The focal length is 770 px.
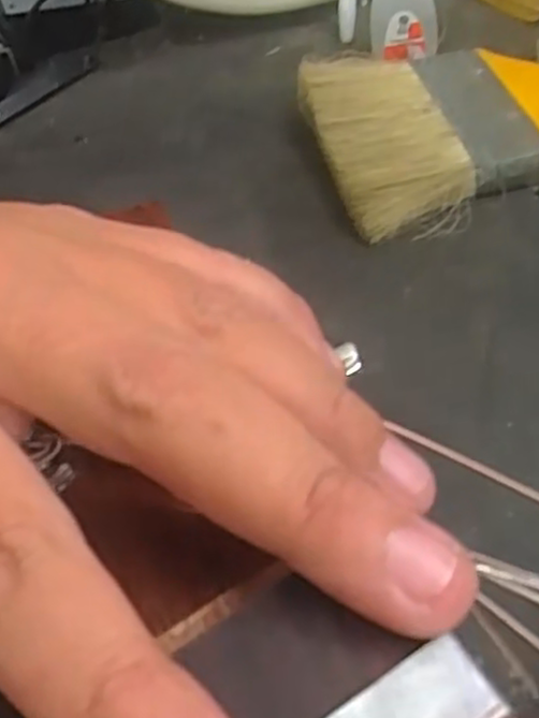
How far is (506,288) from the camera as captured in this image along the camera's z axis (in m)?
0.29

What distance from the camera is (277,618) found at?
11.1 cm

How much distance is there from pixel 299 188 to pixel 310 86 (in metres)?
0.05

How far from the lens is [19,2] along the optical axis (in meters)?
0.45

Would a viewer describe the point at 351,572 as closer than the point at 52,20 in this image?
Yes

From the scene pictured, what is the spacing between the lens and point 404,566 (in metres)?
0.10

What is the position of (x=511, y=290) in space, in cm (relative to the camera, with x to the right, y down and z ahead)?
(9.2, -2.6, 28.6)

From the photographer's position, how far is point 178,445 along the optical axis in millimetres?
107

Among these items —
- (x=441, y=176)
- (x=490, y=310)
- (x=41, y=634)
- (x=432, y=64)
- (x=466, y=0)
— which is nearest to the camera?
(x=41, y=634)

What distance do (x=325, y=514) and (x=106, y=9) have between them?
0.45m

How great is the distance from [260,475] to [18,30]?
0.44m

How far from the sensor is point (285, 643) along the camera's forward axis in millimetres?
109

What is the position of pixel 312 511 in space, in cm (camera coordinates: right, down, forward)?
(0.6, 2.0, 10.4)

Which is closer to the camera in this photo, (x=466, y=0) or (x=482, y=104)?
(x=482, y=104)

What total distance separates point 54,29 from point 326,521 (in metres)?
0.45

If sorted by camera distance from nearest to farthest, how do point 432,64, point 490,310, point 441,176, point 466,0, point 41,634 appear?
point 41,634 → point 490,310 → point 441,176 → point 432,64 → point 466,0

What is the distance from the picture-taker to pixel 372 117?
34.2cm

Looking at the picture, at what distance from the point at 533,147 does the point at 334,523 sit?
25.7 centimetres

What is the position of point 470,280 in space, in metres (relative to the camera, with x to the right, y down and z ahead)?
(0.077, -0.030, 0.291)

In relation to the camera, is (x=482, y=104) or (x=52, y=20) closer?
(x=482, y=104)

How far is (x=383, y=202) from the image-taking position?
1.022 ft

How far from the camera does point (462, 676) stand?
0.333 feet

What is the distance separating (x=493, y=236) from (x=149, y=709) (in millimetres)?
249
